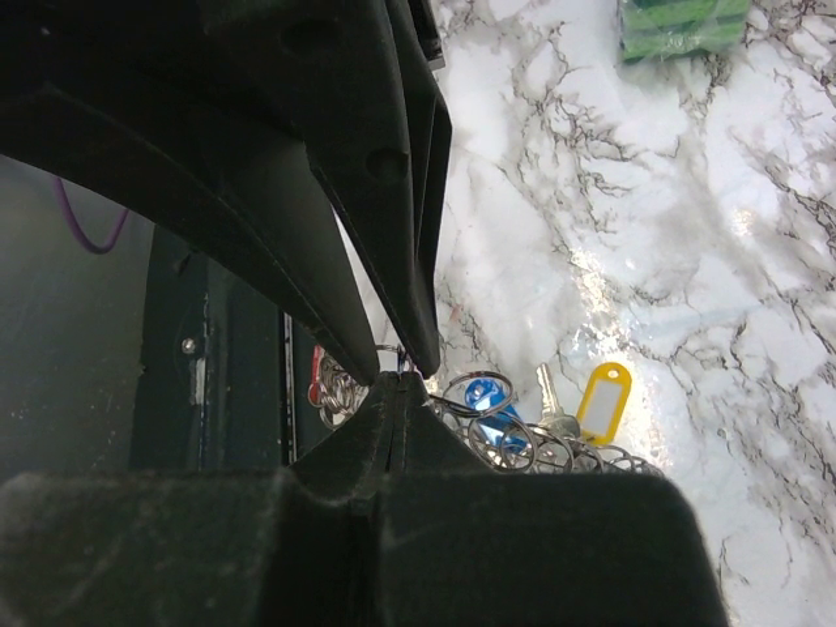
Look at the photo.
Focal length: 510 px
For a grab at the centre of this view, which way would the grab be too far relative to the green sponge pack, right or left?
Left.
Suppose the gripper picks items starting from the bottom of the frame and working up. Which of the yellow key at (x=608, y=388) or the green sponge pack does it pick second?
The green sponge pack.
